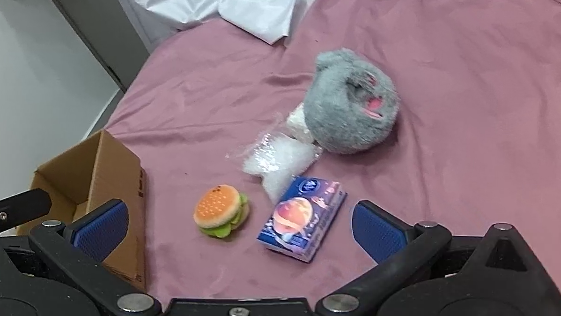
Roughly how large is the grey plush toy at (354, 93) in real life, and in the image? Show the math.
True size ≈ 8.7 cm
Opposite edges: (337, 153), (364, 60)
Size in pixels = sqrt((364 - 337)^2 + (153 - 60)^2) = 97 px
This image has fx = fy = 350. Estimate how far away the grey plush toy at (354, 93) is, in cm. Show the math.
Depth = focal length * true size / size in pixels = 350 * 8.7 / 97 = 31.4 cm
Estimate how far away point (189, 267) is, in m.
0.329
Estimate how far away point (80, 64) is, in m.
1.622
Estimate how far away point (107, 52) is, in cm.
167.2
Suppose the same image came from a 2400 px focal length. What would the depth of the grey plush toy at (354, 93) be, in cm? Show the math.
Depth = focal length * true size / size in pixels = 2400 * 8.7 / 97 = 215.3 cm
